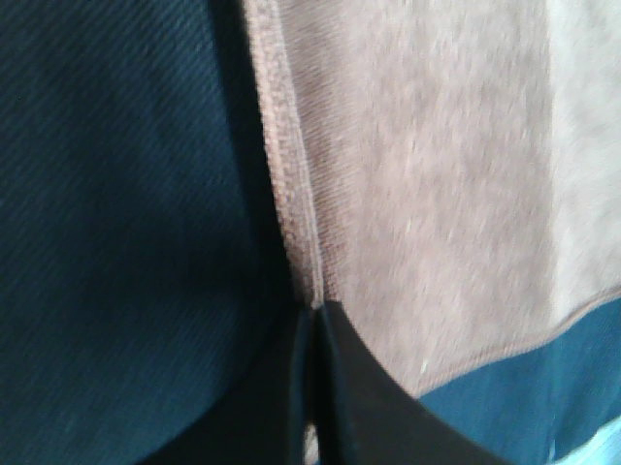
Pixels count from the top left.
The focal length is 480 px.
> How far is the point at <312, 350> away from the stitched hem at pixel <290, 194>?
I get 1.8 inches.
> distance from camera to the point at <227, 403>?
Somewhere near 2.9 inches.
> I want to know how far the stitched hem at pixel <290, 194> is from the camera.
5.2 inches from the camera.
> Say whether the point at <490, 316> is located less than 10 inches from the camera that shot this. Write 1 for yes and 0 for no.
1
